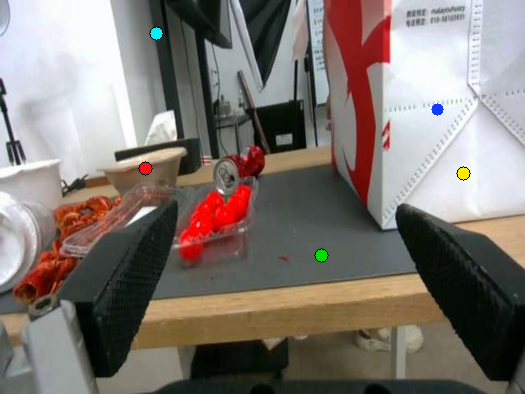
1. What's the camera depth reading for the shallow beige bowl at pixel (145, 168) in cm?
52.7 cm.
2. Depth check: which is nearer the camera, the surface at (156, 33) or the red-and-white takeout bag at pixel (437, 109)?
The red-and-white takeout bag at pixel (437, 109).
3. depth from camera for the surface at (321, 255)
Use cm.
26.6 cm.
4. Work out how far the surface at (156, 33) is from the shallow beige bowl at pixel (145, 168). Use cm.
56.1 cm.
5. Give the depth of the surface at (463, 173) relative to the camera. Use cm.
26.7 cm.
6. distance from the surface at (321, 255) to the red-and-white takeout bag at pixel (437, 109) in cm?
15.7 cm.
